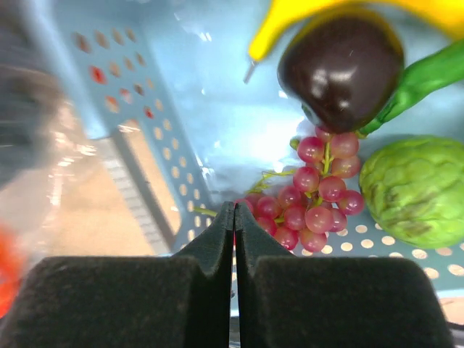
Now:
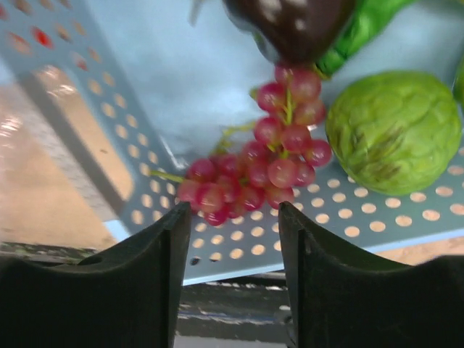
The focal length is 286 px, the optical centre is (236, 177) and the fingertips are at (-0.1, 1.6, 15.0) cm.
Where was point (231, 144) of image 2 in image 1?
[267, 186]
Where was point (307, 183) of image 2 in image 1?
[340, 229]
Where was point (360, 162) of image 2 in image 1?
[393, 218]
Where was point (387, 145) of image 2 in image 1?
[420, 206]
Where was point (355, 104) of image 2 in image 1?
[390, 165]
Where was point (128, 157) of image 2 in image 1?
[179, 196]
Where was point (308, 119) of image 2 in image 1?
[344, 173]
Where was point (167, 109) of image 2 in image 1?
[212, 151]
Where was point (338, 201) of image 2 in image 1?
[367, 247]
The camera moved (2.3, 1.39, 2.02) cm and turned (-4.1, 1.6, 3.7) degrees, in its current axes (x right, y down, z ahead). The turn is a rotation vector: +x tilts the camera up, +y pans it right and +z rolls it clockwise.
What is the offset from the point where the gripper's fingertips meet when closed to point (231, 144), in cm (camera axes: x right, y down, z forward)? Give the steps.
In image 1: (267, 186)
Lens distortion: small
With the camera's turn undone = (267, 186) rotated by (4.1, -1.6, -3.7) degrees = (259, 164)
Disparity in x = 259 − 231 = 28 px
Pixels from centre = 259 − 236 = 23 px
Depth = (focal length × move right − pixels from centre × move ahead) / disparity = (286 × 2.3 − 23 × 2.02) / 28 = (657.8 − 46.46) / 28 = 611.34 / 28 = 21.8 cm
Right of the camera = (x − centre x) × depth / focal length = (231 − 236) × 21.8 / 286 = -0.4 cm
Down from the camera = (y − centre y) × depth / focal length = (144 − 177) × 21.8 / 286 = -2.5 cm
Offset = (right, down, depth) − fingertips = (-0.4, -2.5, 21.8) − (-0.1, 1.6, 15.0) = (-0.3, -4.1, 6.8) cm
Between the fingers? no
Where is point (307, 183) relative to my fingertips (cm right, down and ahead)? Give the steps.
In image 1: (340, 229)
Lens distortion: small
With the camera's turn undone = (340, 229) rotated by (4.1, -1.6, -3.7) degrees = (333, 201)
Disparity in x = 333 − 307 = 26 px
Pixels from centre = 333 − 236 = 97 px
Depth = (focal length × move right − pixels from centre × move ahead) / disparity = (286 × 2.3 − 97 × 2.02) / 26 = (657.8 − 195.94) / 26 = 461.86 / 26 = 17.8 cm
Right of the camera = (x − centre x) × depth / focal length = (307 − 236) × 17.8 / 286 = 4.4 cm
Down from the camera = (y − centre y) × depth / focal length = (183 − 177) × 17.8 / 286 = 0.4 cm
Offset = (right, down, depth) − fingertips = (4.4, 0.4, 17.8) − (-0.1, 1.6, 15.0) = (4.5, -1.2, 2.8) cm
Between the fingers? no
